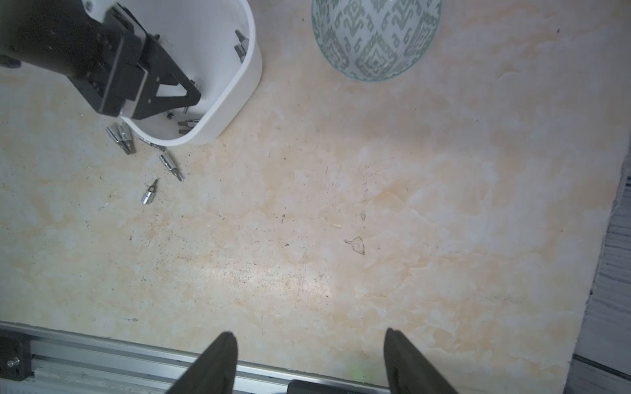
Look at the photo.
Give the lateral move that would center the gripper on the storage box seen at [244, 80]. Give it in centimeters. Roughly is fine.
left 7
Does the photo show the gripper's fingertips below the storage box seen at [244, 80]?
yes
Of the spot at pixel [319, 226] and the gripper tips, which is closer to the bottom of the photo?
the gripper tips
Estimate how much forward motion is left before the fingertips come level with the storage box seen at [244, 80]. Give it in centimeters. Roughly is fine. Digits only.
19
